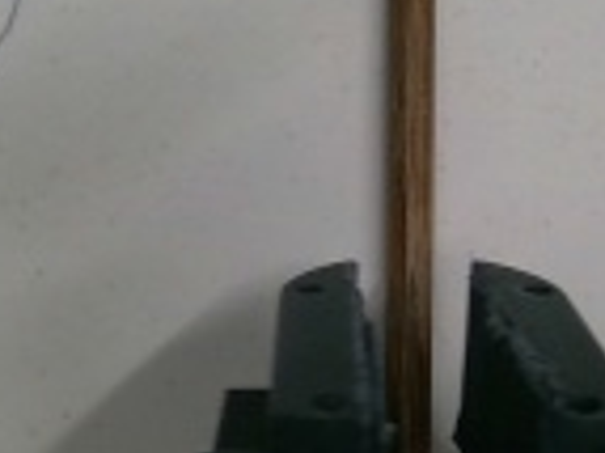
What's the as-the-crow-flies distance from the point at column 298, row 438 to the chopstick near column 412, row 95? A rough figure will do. 0.07 m
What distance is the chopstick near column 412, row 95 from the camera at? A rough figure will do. 0.13 m
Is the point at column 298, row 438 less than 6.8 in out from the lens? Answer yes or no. yes
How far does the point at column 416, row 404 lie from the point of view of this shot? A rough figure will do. 0.10 m
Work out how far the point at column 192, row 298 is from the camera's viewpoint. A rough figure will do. 0.12 m
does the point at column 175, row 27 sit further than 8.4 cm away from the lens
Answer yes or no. yes
